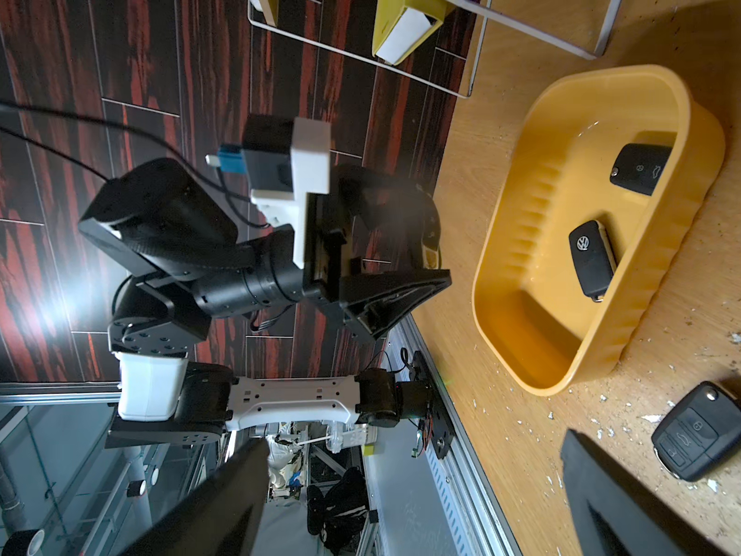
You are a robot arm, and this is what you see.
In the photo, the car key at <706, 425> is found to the right of the gripper.
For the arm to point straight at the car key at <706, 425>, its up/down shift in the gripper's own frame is 7.8 cm down.
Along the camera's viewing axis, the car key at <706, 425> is 19.4 cm out.
